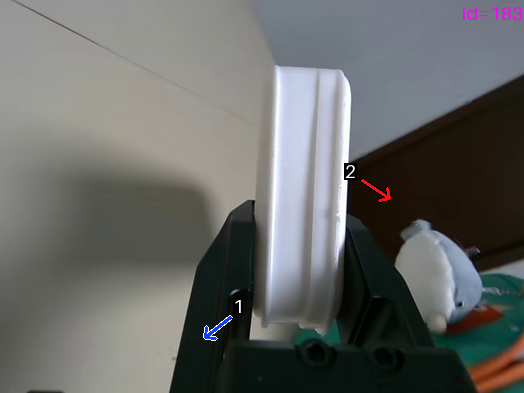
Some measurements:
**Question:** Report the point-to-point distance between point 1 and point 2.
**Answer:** 2.87 m.

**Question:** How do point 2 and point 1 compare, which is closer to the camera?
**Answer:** Point 1.

